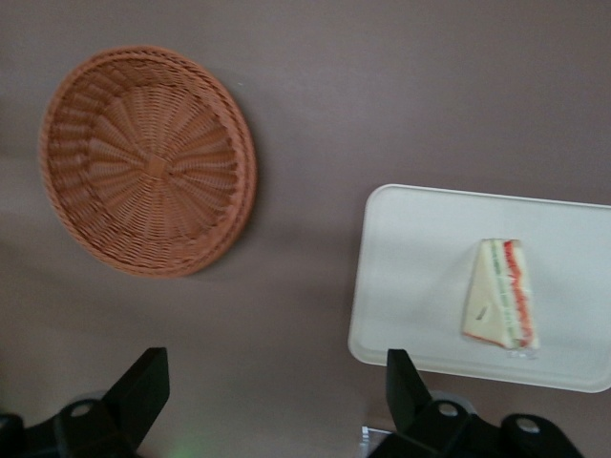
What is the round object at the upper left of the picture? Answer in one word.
Basket
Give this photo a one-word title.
Lunchtime
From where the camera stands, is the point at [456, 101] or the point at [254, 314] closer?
The point at [456, 101]
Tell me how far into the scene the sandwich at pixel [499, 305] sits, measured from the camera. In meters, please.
0.440 meters
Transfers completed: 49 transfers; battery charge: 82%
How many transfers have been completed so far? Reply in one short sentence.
49 transfers have been completed.
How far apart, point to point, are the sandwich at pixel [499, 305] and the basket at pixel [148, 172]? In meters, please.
0.491 meters
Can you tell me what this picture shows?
A round woven basket and a white tray holding a wrapped sandwich wedge sit on a grey-brown surface, with black gripper parts along the bottom edge.
